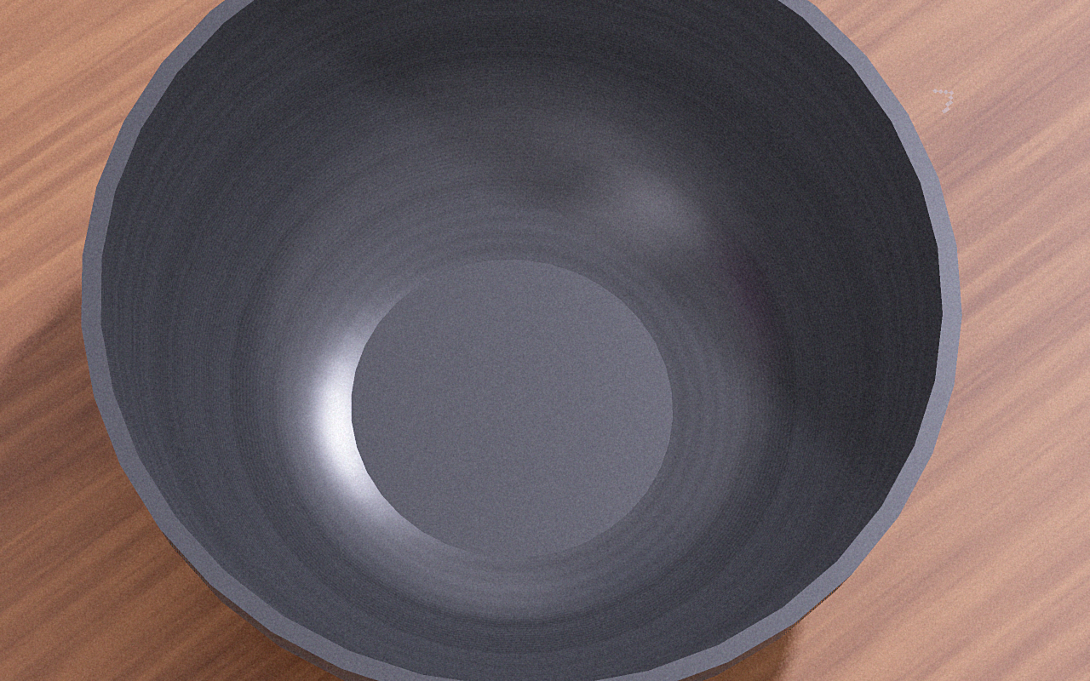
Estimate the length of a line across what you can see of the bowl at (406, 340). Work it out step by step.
True size ≈ 13.4 cm
Opposite edges: (83, 340), (958, 340)
Size in pixels = 958 - 83 = 875 px
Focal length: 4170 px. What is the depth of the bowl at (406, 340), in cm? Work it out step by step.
Distance from the camera = focal length * true size / size in pixels = 4170 * 13.4 / 875 = 63.9 cm
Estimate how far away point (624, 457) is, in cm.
68.3
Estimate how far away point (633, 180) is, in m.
0.695
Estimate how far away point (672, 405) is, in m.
0.687
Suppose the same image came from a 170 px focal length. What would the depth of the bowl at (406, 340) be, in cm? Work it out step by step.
Distance from the camera = focal length * true size / size in pixels = 170 * 13.4 / 875 = 2.6 cm
